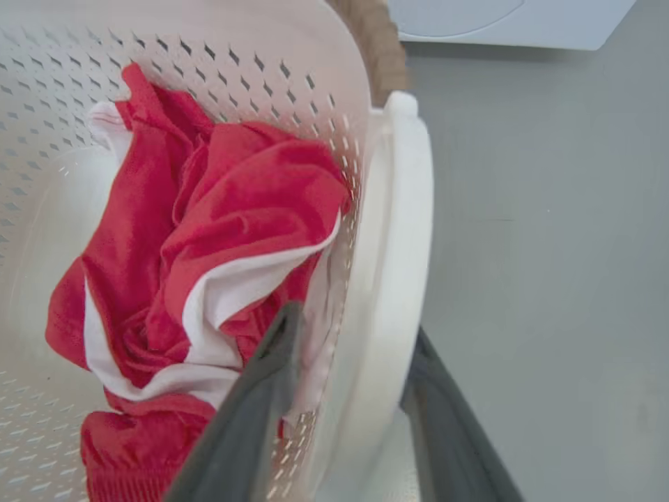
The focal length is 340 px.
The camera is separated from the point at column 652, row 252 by 0.184 metres.
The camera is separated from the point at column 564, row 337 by 0.183 metres.
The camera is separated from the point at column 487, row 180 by 0.216 metres.
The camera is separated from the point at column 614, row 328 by 0.178 metres.
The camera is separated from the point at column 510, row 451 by 0.173 metres.
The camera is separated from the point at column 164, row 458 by 0.135 metres.
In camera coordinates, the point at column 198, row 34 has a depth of 0.177 metres.
